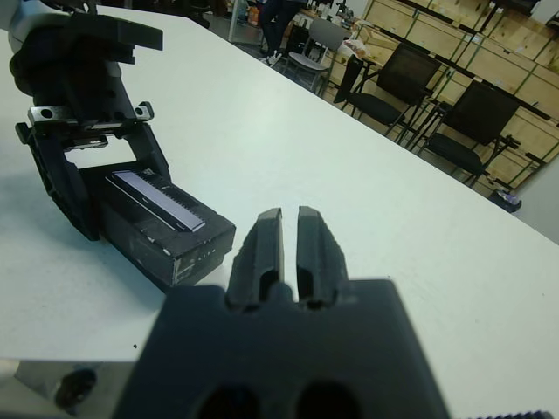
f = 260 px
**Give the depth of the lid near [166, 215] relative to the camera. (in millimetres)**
About 178 mm.

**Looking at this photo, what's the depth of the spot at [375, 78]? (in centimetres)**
About 246.5 cm.

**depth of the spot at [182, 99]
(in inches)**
About 15.5 in.

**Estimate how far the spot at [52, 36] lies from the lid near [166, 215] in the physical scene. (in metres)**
About 0.129 m.

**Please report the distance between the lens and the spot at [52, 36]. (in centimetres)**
About 15.2 cm.

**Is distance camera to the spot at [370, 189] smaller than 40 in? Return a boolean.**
True

